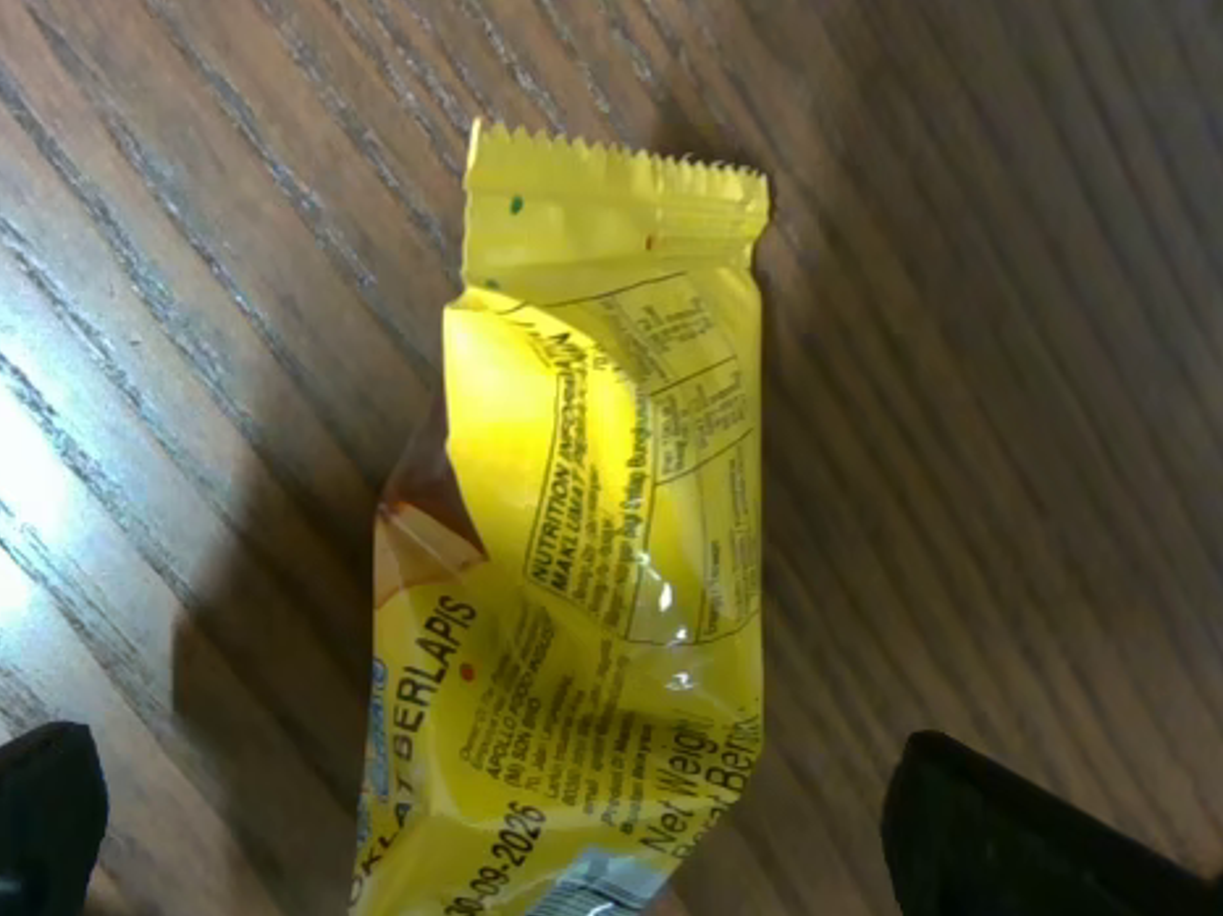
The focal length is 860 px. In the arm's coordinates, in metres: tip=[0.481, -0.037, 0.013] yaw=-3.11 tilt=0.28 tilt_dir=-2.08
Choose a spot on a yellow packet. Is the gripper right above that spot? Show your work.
Yellow packet: pixel (568, 549)
Where the gripper would land: (480, 772)
Error right in the picture ≈ 0.008 m
Error up in the picture ≈ 0.027 m
Picture right, in the arm's axes = (cos(yaw), sin(yaw)) = (cos(-3.11), sin(-3.11)) = (-1.000, -0.032)
Picture up, in the arm's axes = (-sin(yaw), cos(yaw)) = (0.032, -1.000)
Move = error right × picture right + error up × picture up = 0.008 × (-1.000, -0.032) + 0.027 × (0.032, -1.000) = (-0.007, -0.027) m
Target = tip + move = (0.481, -0.037) + (-0.007, -0.027) = (0.474, -0.064) m
Length of the move = √((-0.007)² + (-0.027)²) = 0.028 m
Lined up (within 0.02 m)? 0.028 ≥ 0.02, so no
